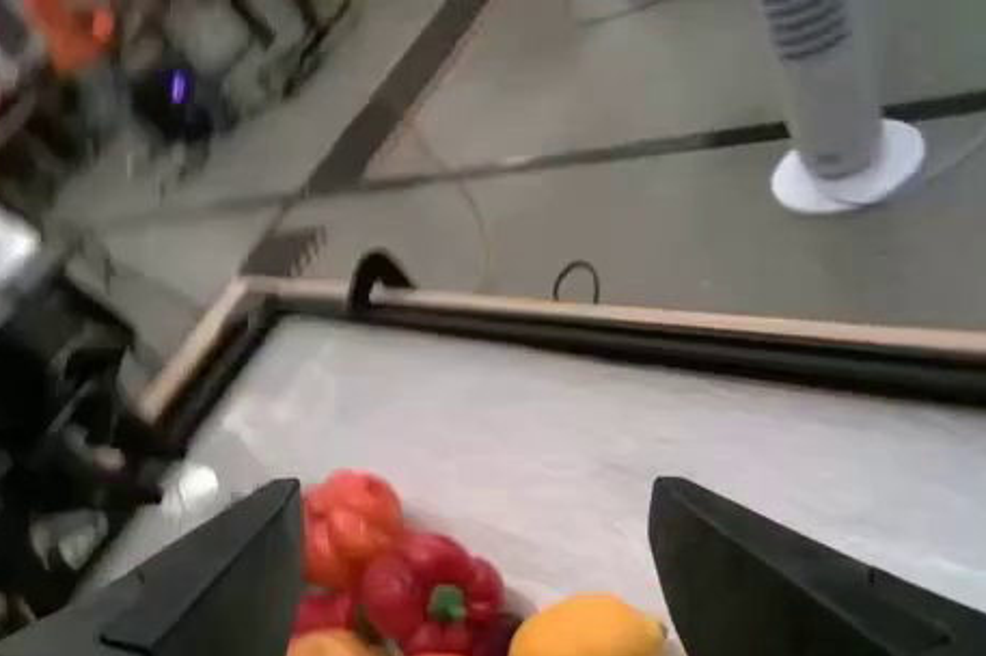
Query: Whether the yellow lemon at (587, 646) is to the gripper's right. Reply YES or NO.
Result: YES.
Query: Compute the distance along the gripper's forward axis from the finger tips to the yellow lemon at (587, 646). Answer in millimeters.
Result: 163 mm.
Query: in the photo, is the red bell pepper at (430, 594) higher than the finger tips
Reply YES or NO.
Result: NO.
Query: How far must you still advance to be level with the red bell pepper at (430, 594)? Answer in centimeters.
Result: 22.1 cm.
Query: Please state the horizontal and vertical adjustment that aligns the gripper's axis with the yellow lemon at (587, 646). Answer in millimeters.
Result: 70 mm right, then 165 mm down.
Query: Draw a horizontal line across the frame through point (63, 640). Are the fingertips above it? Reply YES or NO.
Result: YES.
